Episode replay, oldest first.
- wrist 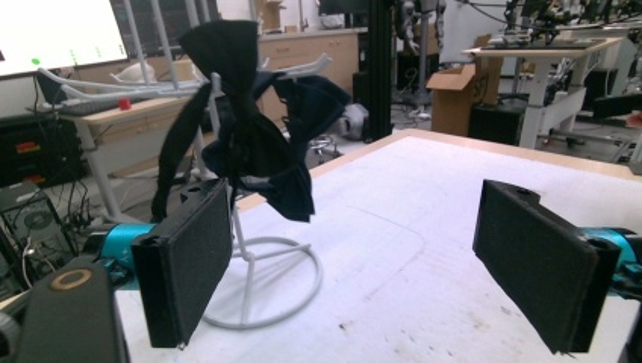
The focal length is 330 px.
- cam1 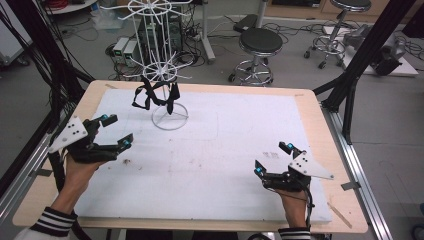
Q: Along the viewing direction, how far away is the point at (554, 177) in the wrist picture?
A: 51.6 cm.
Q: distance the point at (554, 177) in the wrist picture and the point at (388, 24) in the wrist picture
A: 114.9 cm.
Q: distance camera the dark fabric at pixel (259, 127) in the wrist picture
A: 20.7 cm.
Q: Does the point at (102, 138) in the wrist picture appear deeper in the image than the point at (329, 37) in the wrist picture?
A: Nope.
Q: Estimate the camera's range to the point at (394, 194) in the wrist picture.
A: 49.8 cm.
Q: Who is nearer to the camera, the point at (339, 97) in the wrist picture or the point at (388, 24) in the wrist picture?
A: The point at (339, 97) in the wrist picture.
